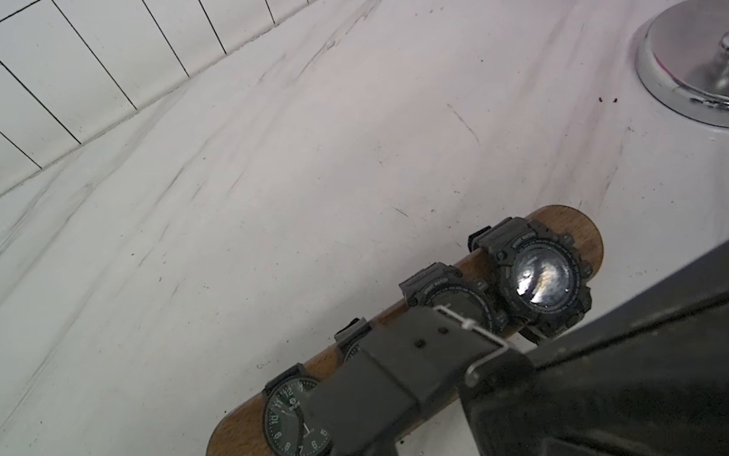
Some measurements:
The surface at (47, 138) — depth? About 42.3 cm.
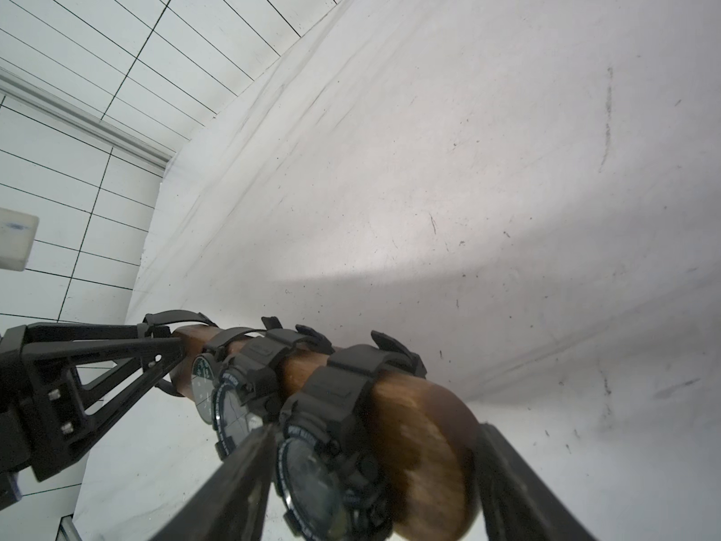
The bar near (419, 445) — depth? About 9.6 cm.
